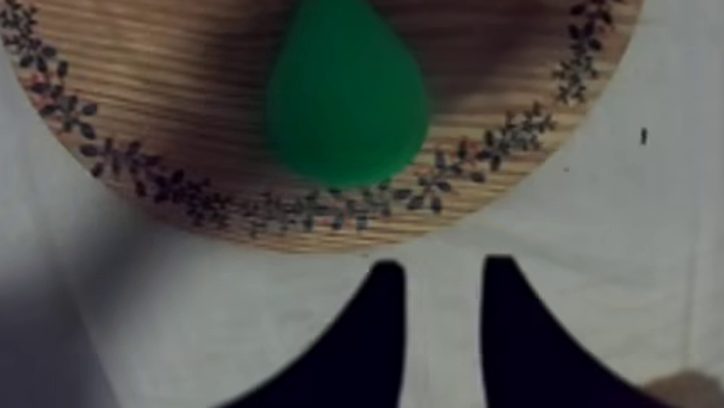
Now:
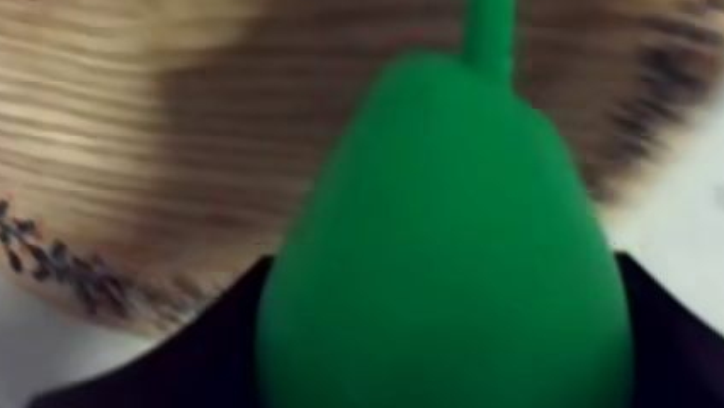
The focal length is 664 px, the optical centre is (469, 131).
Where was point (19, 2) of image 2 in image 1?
[161, 0]
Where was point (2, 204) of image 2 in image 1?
[135, 144]
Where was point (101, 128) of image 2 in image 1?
[216, 85]
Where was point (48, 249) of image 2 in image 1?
[169, 176]
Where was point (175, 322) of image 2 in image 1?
[258, 225]
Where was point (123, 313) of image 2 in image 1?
[222, 223]
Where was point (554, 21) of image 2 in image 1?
[507, 9]
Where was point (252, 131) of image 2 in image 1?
hidden
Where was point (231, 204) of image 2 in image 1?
hidden
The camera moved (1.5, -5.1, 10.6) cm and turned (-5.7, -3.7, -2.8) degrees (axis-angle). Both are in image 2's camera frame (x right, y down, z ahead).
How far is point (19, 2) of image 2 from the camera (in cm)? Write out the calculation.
In image 1: (161, 0)
Lens distortion: too large to triangulate
Estimated depth ≈ 15.3 cm
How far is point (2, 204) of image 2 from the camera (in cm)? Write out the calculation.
In image 1: (135, 144)
Lens distortion: too large to triangulate
Estimated depth ≈ 16.9 cm
